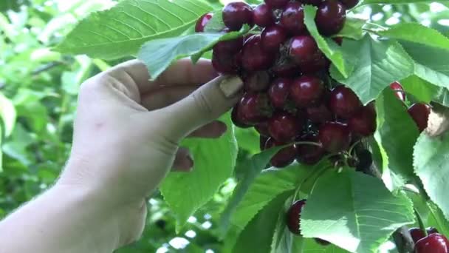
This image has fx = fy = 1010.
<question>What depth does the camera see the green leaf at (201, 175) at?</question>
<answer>approx. 83cm</answer>
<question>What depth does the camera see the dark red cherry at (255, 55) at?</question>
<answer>approx. 68cm</answer>
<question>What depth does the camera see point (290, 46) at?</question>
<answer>approx. 66cm</answer>
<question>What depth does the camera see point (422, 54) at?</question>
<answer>approx. 68cm</answer>
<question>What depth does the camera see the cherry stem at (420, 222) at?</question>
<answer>approx. 73cm</answer>
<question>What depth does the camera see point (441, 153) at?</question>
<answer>approx. 69cm</answer>
